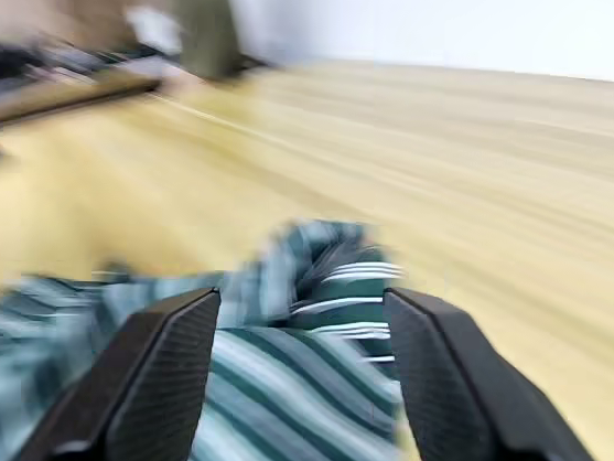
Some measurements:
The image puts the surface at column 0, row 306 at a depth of 25.2 centimeters.
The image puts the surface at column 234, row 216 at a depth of 35.0 centimeters.
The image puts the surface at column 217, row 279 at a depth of 25.6 centimeters.
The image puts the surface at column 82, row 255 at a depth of 31.5 centimeters.
